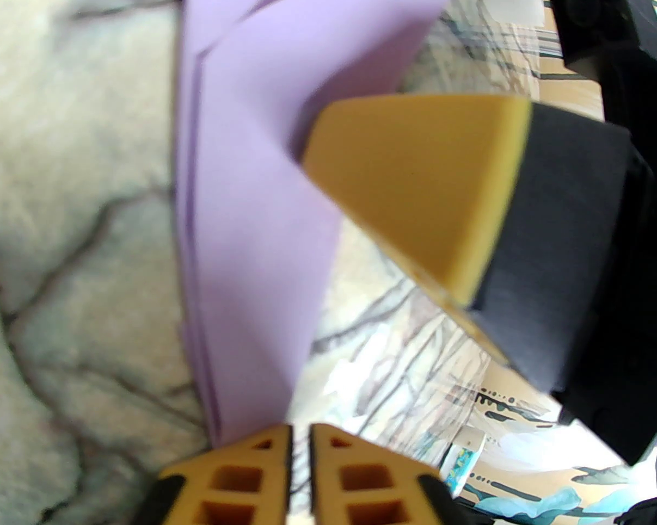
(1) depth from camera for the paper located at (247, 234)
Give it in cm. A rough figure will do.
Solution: Depth: 7 centimeters.
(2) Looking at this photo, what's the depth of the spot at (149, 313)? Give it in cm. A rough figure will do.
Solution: I'd estimate 5 centimeters.
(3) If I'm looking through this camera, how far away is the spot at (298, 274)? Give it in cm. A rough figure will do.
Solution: 8 centimeters.
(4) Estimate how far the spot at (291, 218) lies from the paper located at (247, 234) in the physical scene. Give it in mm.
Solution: My estimate is 12 millimeters.
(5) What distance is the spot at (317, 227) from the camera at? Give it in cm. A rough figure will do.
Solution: Close to 8 centimeters.
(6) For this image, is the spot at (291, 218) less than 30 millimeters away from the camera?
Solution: nope
